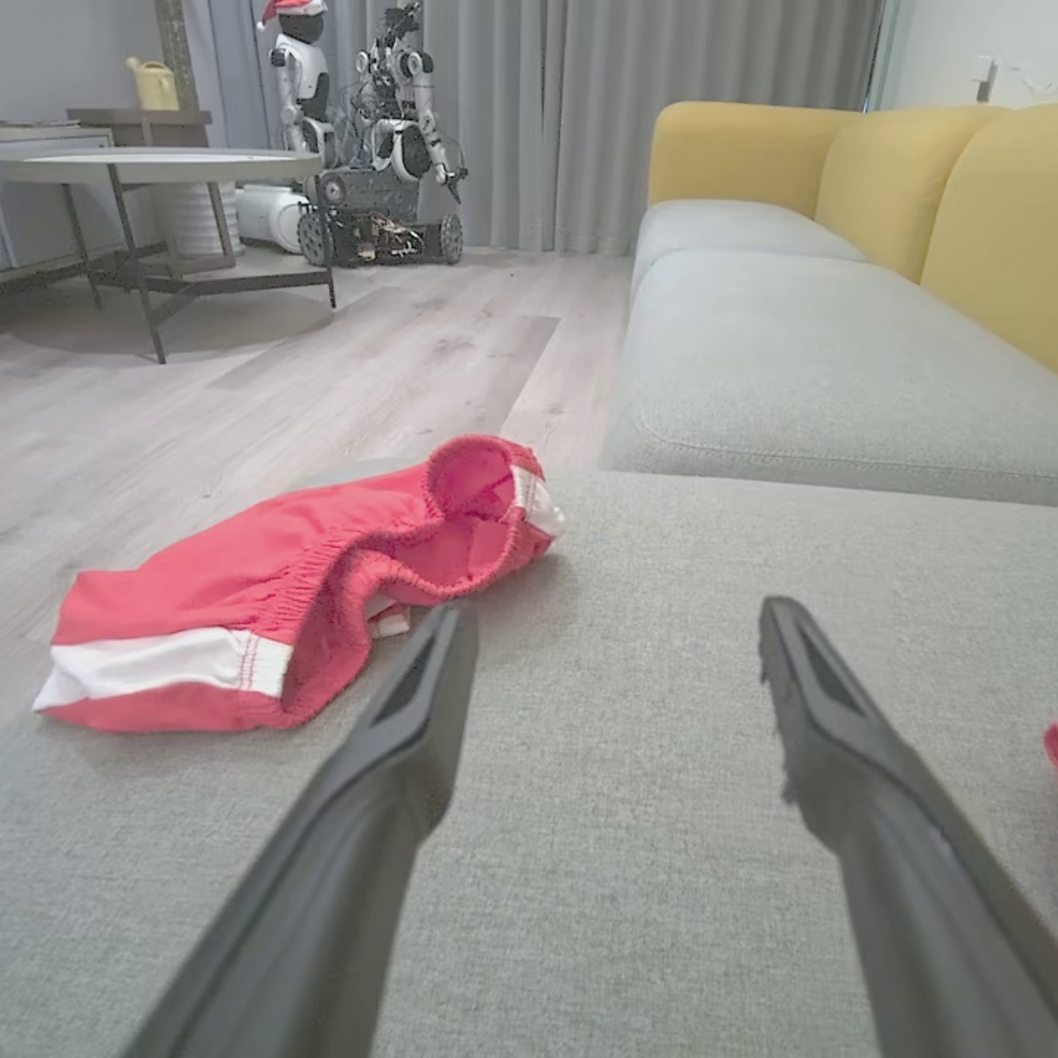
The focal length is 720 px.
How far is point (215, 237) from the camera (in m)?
2.856
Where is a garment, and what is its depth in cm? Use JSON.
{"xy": [209, 641], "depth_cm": 27.5}
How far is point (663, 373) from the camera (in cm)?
80.1
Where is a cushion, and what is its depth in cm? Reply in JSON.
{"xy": [810, 376], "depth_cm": 75.1}
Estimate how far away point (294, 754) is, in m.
0.273
